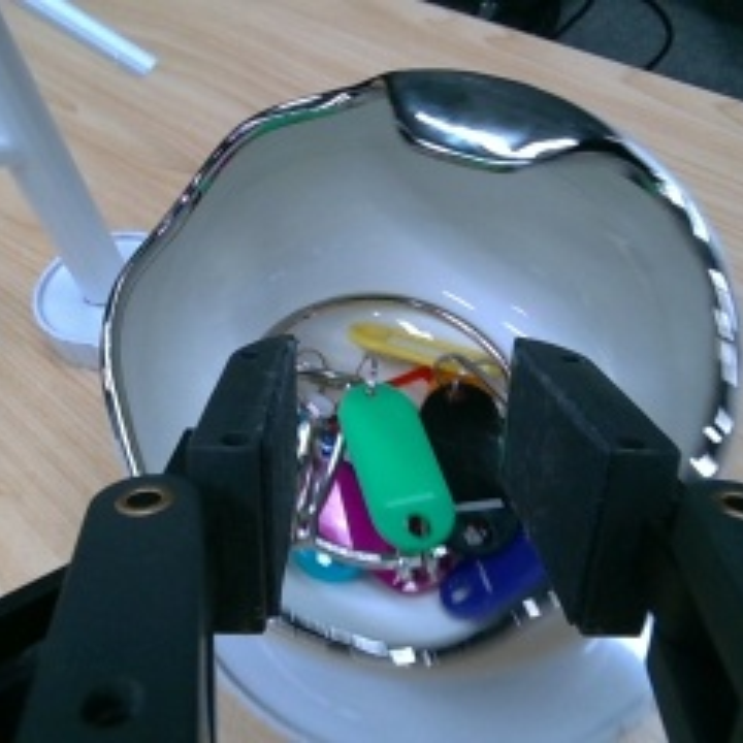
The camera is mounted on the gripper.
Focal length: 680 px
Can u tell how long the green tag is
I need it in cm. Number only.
4.8
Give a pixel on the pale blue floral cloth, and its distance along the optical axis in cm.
no pale blue floral cloth visible
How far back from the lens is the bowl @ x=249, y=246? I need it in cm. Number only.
18.2
